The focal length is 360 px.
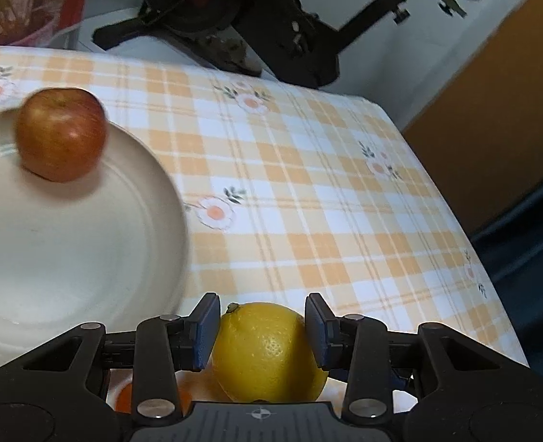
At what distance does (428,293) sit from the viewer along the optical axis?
343 millimetres

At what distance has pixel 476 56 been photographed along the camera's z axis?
60.9cm

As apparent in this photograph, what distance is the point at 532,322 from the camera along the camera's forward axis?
1.706 feet

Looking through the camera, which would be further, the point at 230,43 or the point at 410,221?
the point at 230,43

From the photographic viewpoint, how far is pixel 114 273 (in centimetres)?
20.7

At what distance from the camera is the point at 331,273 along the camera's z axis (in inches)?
11.67

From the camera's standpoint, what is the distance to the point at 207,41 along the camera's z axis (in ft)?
4.153

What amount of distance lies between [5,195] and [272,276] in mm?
201

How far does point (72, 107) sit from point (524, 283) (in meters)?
0.766

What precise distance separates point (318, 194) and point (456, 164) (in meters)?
0.576

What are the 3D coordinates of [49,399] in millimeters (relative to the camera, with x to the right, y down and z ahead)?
(-44, 36, 55)

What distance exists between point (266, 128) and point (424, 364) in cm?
32.1

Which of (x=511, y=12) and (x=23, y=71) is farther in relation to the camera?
(x=511, y=12)

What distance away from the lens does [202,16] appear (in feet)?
3.660

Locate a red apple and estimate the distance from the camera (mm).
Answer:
(60, 134), 186 mm

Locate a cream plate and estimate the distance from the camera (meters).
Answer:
(5, 276), 0.168 meters

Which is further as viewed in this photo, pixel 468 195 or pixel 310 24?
pixel 310 24

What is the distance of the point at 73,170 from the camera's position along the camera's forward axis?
205mm

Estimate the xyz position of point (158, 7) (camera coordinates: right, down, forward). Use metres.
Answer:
(-0.425, -0.811, 1.151)
